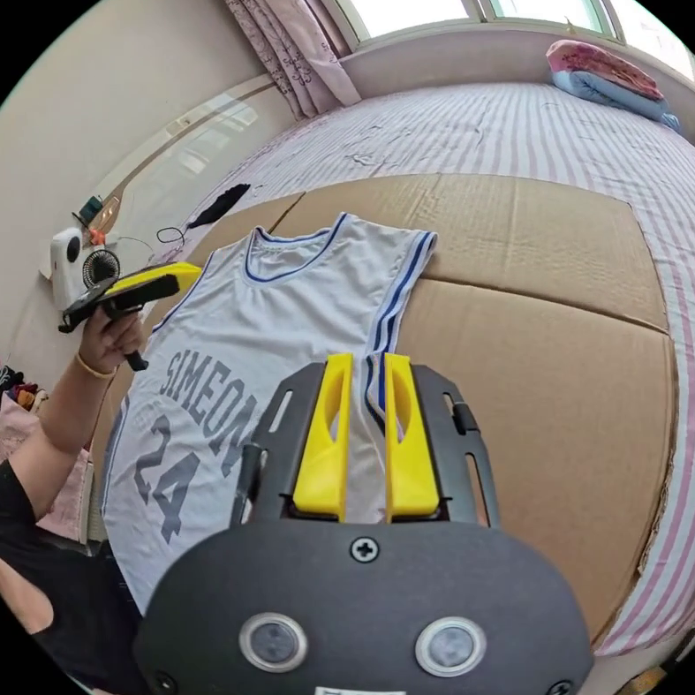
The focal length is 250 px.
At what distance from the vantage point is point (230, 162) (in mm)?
1218

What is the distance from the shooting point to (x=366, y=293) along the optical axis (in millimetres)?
265

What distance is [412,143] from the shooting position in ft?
1.710

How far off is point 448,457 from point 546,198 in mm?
372

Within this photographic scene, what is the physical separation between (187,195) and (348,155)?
40.44 inches

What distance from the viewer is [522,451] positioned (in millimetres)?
139

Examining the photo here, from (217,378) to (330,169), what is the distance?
2.140 feet

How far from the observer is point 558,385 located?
0.147 meters

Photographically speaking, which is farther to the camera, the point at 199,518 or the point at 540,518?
the point at 199,518

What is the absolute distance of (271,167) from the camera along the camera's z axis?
948 mm

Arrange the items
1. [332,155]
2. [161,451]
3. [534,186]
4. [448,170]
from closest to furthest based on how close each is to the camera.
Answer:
[534,186] < [161,451] < [448,170] < [332,155]

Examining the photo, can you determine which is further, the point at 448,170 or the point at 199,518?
the point at 448,170

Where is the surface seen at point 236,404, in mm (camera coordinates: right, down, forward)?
(-132, 66, 273)

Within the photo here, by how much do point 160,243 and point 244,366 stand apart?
1238 millimetres

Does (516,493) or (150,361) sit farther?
(150,361)

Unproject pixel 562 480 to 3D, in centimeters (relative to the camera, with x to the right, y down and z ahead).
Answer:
(14.8, 9.1, 11.5)

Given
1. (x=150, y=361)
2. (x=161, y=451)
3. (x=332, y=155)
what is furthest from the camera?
(x=332, y=155)

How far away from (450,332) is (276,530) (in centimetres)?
20.5

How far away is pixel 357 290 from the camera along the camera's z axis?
27.5 cm

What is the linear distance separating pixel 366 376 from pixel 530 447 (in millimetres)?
142

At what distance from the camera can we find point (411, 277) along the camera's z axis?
24.8 centimetres

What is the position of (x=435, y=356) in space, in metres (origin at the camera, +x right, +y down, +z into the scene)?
(0.076, 0.007, 0.206)

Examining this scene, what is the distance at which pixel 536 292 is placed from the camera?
0.620ft
